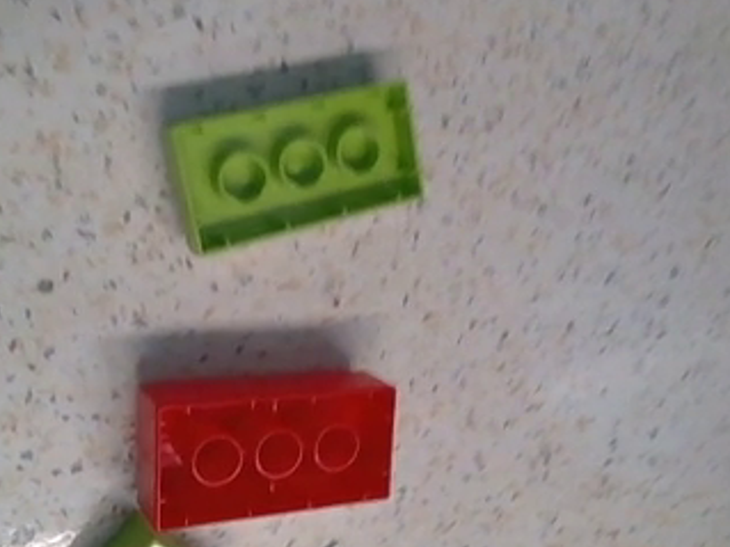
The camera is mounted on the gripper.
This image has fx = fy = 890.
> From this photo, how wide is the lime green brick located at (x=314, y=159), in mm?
That'd be about 31mm.
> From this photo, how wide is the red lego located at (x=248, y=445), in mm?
That'd be about 35mm.
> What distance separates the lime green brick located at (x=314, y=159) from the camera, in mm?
I'd estimate 226mm.
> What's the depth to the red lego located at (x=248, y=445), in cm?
The depth is 21.8cm.
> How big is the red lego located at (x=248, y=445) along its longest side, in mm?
About 65mm.
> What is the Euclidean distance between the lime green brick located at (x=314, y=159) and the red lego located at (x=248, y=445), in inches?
Straight line: 2.9in.
